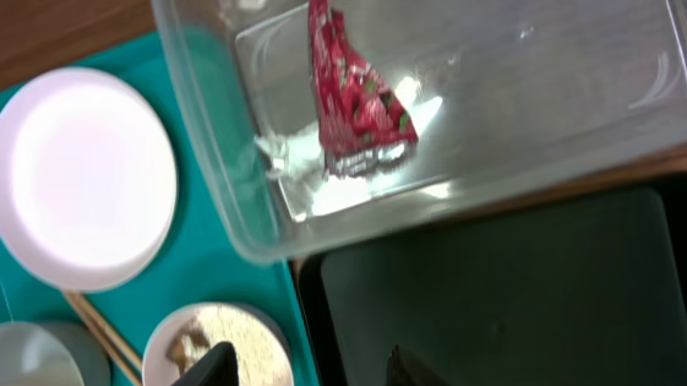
Is the gripper going to be short of the black tray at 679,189 even after moving 300 millimetres in the direction it points? Format: JSON
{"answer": false}
I need to line up with the black tray. How far sideways? I need it in mm. No need to be exact. Format: JSON Count left as positive.
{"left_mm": -243}
Estimate depth: the chopstick at 124,355. I need it in mm. No need to be exact. Format: JSON
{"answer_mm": 363}
